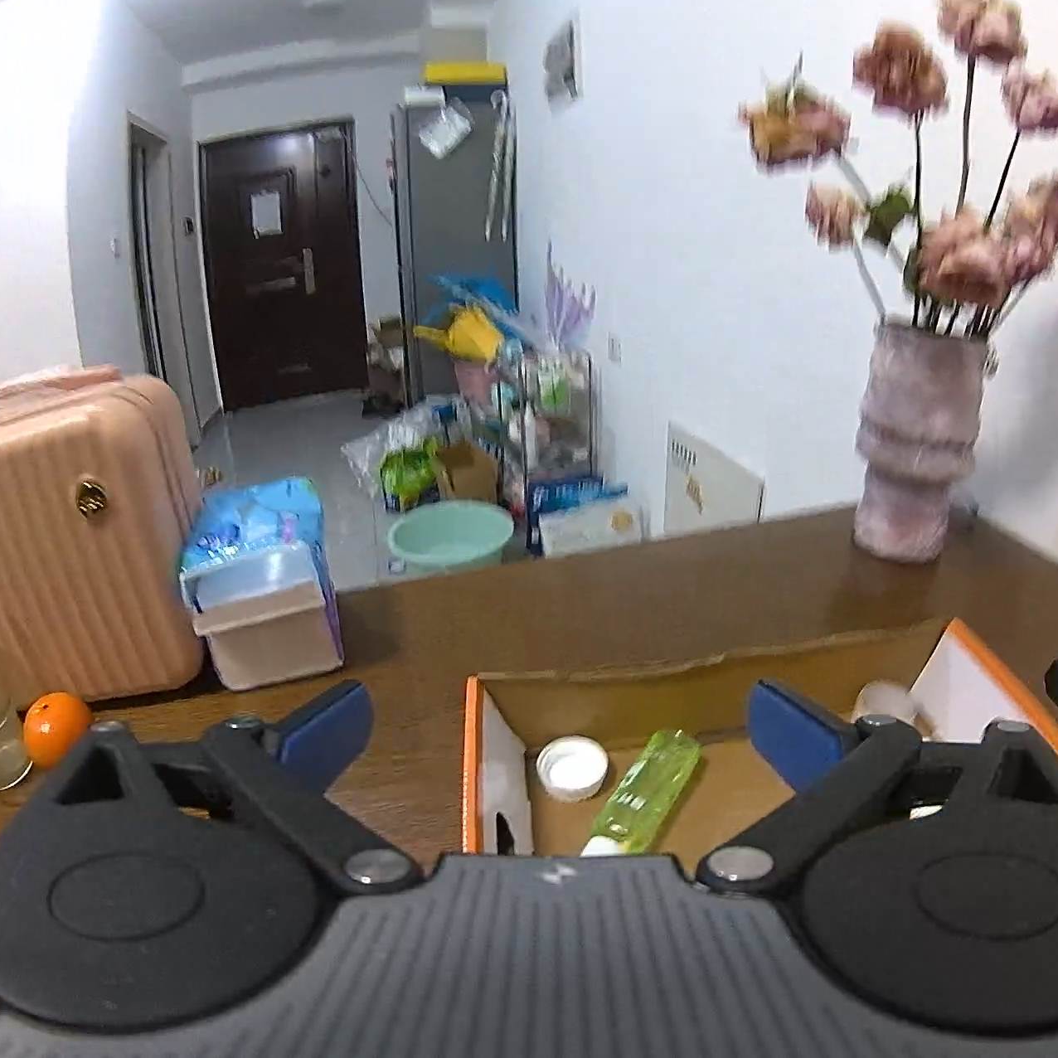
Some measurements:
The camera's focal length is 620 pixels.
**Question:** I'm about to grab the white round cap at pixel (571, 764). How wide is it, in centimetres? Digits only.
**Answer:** 4.2

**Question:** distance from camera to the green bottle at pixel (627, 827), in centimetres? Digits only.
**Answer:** 29.5

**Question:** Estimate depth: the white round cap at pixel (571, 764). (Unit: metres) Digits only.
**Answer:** 0.353

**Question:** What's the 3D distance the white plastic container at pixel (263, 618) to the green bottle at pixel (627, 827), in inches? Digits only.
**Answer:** 11.1

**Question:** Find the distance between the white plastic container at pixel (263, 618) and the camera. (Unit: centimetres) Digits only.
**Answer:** 39.8

